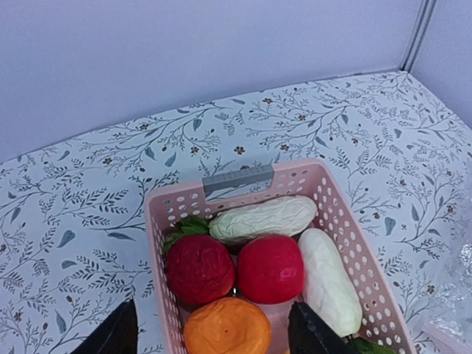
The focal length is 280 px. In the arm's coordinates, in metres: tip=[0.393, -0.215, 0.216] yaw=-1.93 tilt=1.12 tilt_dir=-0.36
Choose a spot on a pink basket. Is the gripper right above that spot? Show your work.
Pink basket: at (307, 178)
Spot straight below the gripper: (214, 343)
Error right in the image ≈ 0.112 m
Error up in the image ≈ 0.179 m
Image right, in the arm's axes = (cos(yaw), sin(yaw)) = (cos(-1.93), sin(-1.93)) = (-0.352, -0.936)
Image up, in the arm's axes = (-sin(yaw), cos(yaw)) = (0.936, -0.352)
Move = error right * image right + error up * image up = 0.112 * (-0.352, -0.936) + 0.179 * (0.936, -0.352) = (0.128, -0.168) m
Target = tip + move = (0.393, -0.215) + (0.128, -0.168) = (0.521, -0.383) m
Distance to move = sqrt(0.128^2 + (-0.168)^2) = 0.211 m
Lined up (within 0.02 m)? 0.211 >= 0.02, so no
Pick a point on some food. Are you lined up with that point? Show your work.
Food: at (228, 333)
Spot straight below the gripper: (214, 343)
Error right in the image ≈ 0.012 m
Error up in the image ≈ 0.010 m
Image right, in the arm's axes = (cos(yaw), sin(yaw)) = (cos(-1.93), sin(-1.93)) = (-0.352, -0.936)
Image up, in the arm's axes = (-sin(yaw), cos(yaw)) = (0.936, -0.352)
Move = error right * image right + error up * image up = 0.012 * (-0.352, -0.936) + 0.010 * (0.936, -0.352) = (0.005, -0.015) m
Target = tip + move = (0.393, -0.215) + (0.005, -0.015) = (0.398, -0.230) m
Distance to move = sqrt(0.005^2 + (-0.015)^2) = 0.016 m
Lined up (within 0.02 m)? 0.016 < 0.02, so yes
